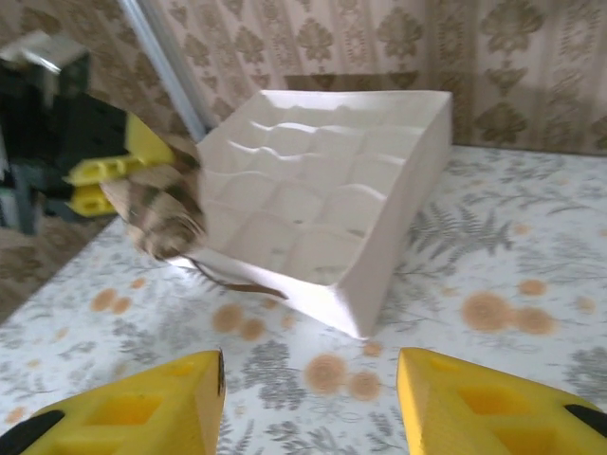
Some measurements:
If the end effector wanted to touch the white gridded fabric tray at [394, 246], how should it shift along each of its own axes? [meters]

0.097 m right, 0.120 m down and 0.289 m forward

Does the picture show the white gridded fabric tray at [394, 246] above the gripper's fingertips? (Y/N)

Y

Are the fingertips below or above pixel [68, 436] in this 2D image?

above

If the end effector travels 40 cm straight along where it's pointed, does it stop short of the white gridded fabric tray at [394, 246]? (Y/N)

N

